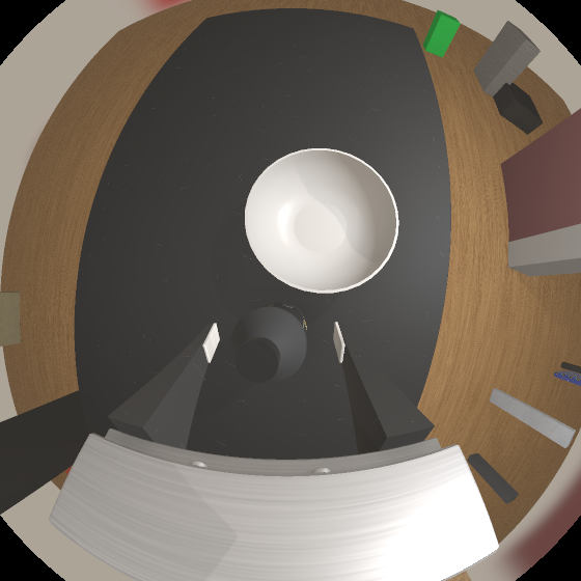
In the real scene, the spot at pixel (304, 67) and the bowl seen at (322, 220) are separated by 34.7 cm, point to point.
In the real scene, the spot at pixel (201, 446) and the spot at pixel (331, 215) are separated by 42.2 cm, point to point.
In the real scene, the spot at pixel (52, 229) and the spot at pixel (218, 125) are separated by 232.7 cm, point to point.
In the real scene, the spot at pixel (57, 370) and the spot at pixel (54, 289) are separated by 76.5 cm, point to point.
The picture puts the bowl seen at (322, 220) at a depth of 29.2 cm.
